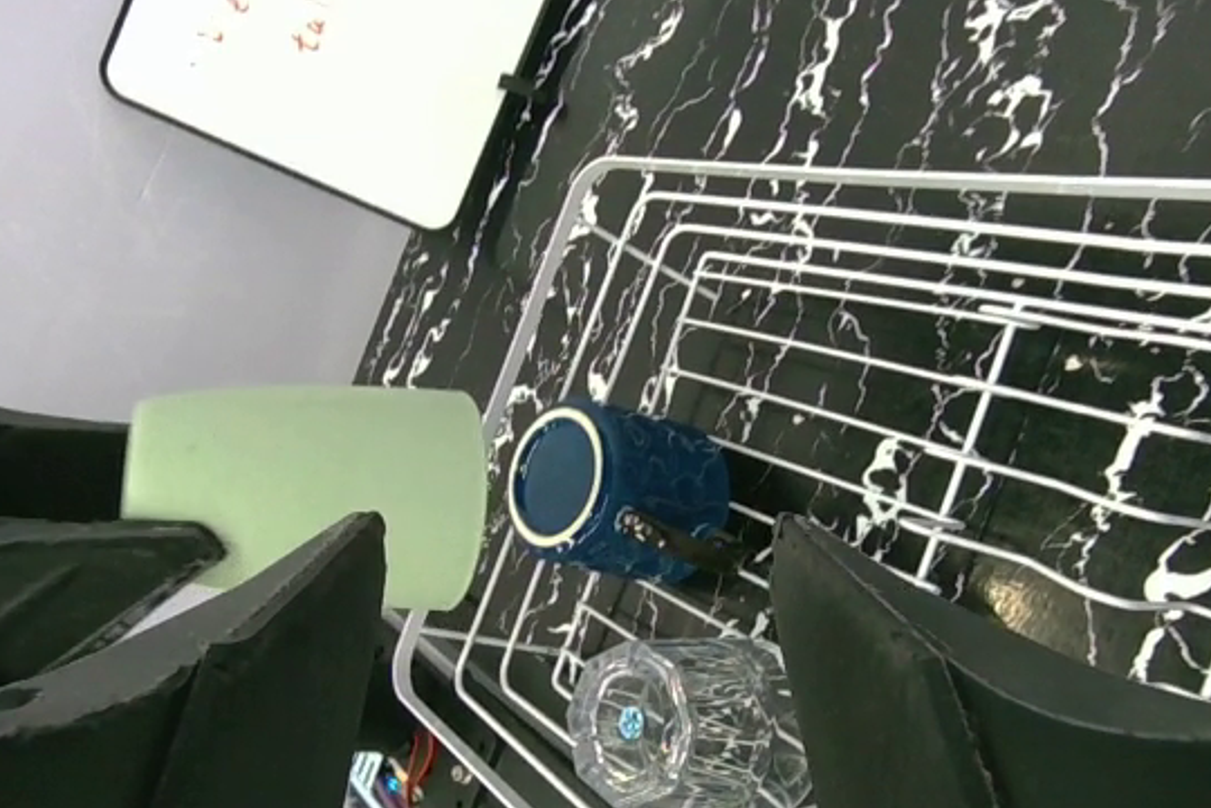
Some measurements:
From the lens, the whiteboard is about 69.2 cm away.
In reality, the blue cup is 8.1 cm wide.
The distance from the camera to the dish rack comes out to 37.0 cm.
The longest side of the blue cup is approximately 11.4 cm.
